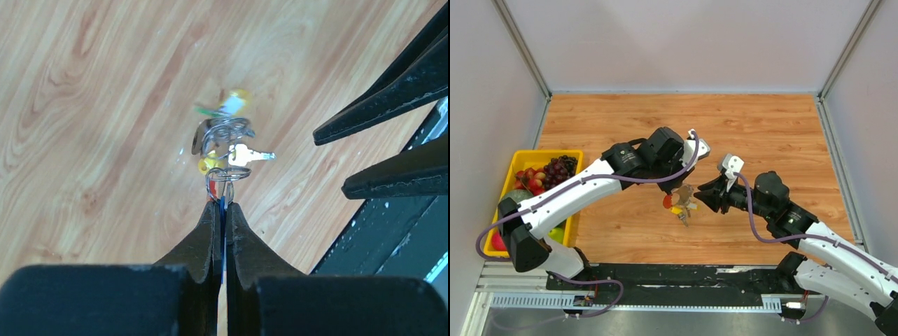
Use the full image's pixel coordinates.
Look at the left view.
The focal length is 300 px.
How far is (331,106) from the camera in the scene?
0.334 meters

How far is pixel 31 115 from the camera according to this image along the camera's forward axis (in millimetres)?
338

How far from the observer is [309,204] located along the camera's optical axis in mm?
355

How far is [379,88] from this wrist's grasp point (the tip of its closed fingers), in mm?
86

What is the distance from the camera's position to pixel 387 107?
10.0 centimetres

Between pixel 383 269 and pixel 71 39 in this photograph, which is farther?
pixel 383 269

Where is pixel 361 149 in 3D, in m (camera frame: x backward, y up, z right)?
(-0.343, 0.021, 0.156)

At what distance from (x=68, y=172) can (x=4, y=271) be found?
0.513ft

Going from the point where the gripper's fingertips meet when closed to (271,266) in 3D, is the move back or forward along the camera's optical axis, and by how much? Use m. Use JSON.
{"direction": "back", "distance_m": 0.074}

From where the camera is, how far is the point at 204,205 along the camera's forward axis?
0.356m

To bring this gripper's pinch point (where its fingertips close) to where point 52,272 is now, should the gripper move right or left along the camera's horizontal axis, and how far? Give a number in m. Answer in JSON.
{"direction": "left", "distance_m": 0.019}

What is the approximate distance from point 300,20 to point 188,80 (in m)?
0.135

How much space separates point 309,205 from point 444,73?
28.4 cm

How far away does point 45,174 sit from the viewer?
13.79 inches

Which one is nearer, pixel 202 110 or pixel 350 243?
pixel 202 110

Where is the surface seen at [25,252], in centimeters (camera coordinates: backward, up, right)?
(-36.8, -10.3, -24.4)

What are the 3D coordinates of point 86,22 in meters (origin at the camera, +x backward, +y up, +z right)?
(-0.320, 0.154, -0.146)

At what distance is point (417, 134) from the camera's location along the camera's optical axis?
1.111 ft

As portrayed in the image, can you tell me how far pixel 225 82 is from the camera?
330mm

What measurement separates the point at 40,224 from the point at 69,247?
0.141 ft

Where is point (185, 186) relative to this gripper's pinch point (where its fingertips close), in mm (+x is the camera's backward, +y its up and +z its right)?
(-202, -2, -45)

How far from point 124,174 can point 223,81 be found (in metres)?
0.155

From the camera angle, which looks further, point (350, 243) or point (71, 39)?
point (350, 243)

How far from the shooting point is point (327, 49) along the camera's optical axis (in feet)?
1.060
